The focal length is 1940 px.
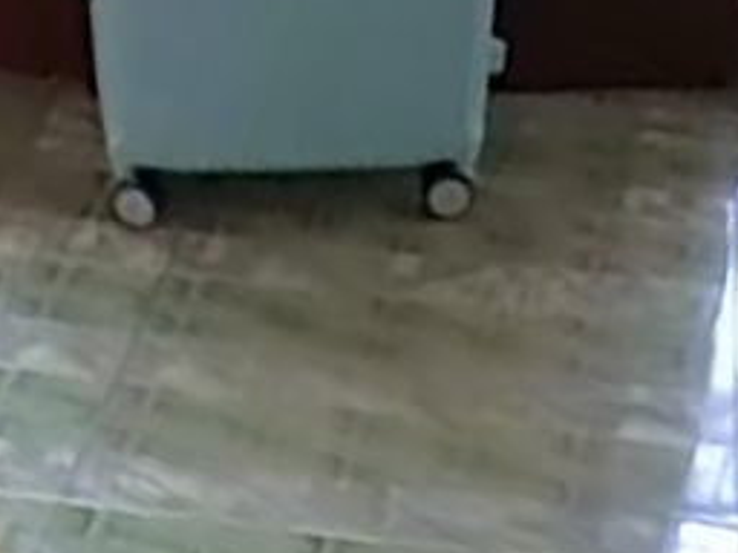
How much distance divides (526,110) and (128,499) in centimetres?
96.4

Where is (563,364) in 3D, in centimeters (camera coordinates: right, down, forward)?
(19.7, 8.9, 197.0)

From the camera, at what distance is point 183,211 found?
2.221 meters

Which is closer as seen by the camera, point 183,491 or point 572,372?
point 183,491

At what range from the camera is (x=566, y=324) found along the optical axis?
80.39 inches

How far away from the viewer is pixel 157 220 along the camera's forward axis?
2218 millimetres

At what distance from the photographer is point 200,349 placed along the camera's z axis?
1.958m

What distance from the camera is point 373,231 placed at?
7.175ft

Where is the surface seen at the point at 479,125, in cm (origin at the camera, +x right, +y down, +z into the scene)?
(12.9, -17.6, 227.4)

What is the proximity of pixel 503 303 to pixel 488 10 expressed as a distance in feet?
1.079

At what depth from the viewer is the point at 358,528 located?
1735 millimetres

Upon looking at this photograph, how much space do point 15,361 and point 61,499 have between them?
8.95 inches

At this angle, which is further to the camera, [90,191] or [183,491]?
[90,191]

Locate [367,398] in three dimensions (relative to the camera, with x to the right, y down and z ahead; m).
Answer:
(-0.002, 0.122, 1.920)

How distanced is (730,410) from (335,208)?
51.7cm

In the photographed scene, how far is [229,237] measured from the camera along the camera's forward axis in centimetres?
220.0

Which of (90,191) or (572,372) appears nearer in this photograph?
(572,372)

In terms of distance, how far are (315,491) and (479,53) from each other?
0.600m

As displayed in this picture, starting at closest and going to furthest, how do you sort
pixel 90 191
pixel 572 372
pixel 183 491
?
pixel 183 491
pixel 572 372
pixel 90 191

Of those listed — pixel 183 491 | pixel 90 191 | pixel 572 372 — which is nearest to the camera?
pixel 183 491

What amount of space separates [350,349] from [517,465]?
251mm

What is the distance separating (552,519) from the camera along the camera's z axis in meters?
1.768

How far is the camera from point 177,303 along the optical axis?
2.089 metres
